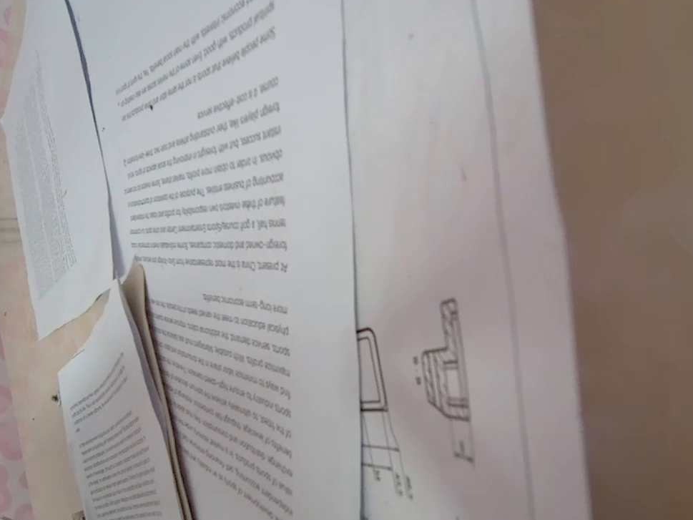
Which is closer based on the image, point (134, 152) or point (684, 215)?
point (684, 215)

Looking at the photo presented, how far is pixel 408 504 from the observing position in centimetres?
11.7

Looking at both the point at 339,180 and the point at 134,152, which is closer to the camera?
the point at 339,180

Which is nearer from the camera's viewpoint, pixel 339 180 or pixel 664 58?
pixel 664 58

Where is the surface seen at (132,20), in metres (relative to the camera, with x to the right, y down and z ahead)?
(-0.095, -0.099, 0.233)

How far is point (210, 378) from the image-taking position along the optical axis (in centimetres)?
19.9

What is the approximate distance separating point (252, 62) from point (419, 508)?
0.133 m

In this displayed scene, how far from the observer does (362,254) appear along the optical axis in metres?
0.126

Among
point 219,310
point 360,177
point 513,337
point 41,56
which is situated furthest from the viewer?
point 41,56

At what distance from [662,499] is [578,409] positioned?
0.018 m

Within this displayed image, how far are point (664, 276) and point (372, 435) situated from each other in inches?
3.14

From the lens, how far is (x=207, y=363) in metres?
0.199

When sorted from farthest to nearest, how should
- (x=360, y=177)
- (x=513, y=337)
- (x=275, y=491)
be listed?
1. (x=275, y=491)
2. (x=360, y=177)
3. (x=513, y=337)

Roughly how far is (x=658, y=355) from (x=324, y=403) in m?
0.092

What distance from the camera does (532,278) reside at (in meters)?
0.091

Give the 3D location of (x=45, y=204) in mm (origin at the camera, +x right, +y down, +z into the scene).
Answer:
(-242, -40, 408)

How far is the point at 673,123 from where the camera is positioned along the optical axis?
73 mm

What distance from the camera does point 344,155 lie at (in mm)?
129

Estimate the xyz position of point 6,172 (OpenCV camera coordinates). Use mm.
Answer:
(-358, -83, 539)

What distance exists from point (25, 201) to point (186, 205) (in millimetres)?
359

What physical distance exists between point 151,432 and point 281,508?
120 mm

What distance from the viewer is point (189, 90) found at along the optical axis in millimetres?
195

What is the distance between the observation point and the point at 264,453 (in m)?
0.171
